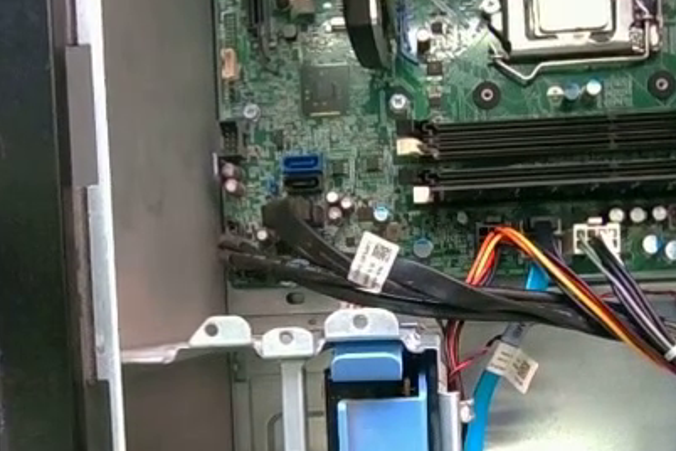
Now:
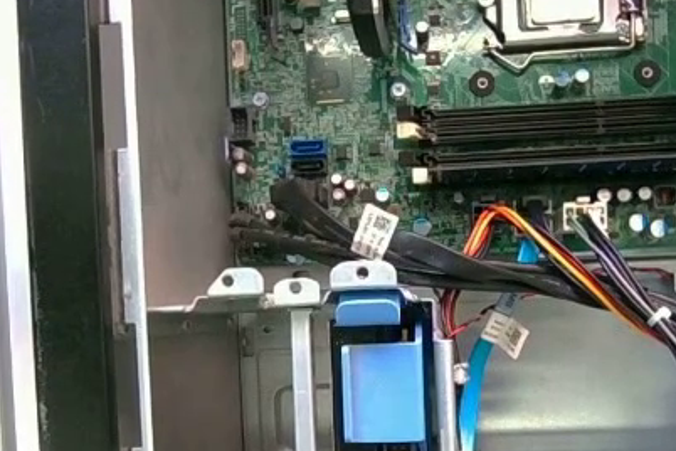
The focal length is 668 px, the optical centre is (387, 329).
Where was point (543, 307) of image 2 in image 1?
[553, 333]
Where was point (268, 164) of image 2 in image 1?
[259, 180]
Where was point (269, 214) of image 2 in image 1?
[261, 234]
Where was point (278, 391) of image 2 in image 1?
[271, 418]
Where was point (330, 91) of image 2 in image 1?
[325, 103]
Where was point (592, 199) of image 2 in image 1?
[604, 220]
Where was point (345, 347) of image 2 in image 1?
[342, 403]
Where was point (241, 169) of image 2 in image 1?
[231, 186]
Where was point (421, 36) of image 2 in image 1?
[422, 45]
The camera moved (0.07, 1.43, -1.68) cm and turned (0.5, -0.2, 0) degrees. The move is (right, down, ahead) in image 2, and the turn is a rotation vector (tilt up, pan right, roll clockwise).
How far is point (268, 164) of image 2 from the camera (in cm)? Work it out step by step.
Same point in image 1: (259, 180)
Lens distortion: small
Corrected for the turn = (259, 180) rotated by (-0.5, 0.2, 0) degrees = (262, 186)
Parallax in y = 186 - 164 = 22 px
Pixels from centre = 186 - 329 = -143 px
Depth = (focal length * move down - pixels from centre * move ahead) / parallax = (668 * 1.43 - (-143) * (-1.68)) / 22 = (955.24 - 240.24) / 22 = 715 / 22 = 32.5 cm
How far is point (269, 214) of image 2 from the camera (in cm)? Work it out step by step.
Same point in image 1: (261, 234)
Lens distortion: small
Corrected for the turn = (261, 234) rotated by (-0.5, 0.2, 0) degrees = (264, 240)
Parallax in y = 240 - 214 = 26 px
Pixels from centre = 240 - 329 = -89 px
Depth = (focal length * move down - pixels from centre * move ahead) / parallax = (668 * 1.43 - (-89) * (-1.68)) / 26 = (955.24 - 149.52) / 26 = 805.72 / 26 = 31.0 cm
